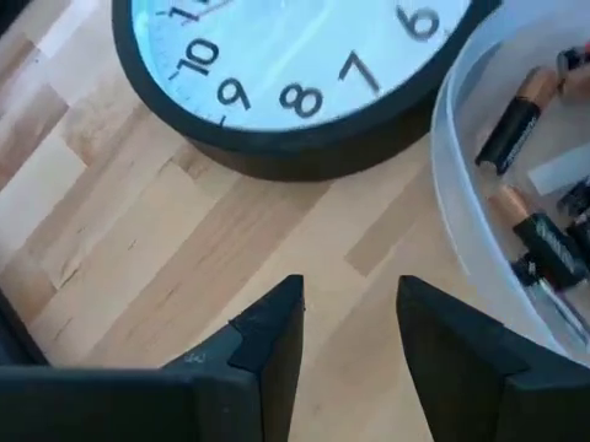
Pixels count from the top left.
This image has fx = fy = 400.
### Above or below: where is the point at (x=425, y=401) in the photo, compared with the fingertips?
Below

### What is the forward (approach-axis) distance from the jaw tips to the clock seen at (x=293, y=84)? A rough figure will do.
Approximately 0.11 meters

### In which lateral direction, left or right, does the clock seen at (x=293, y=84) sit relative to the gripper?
Left

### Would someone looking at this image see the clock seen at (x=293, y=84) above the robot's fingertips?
Yes

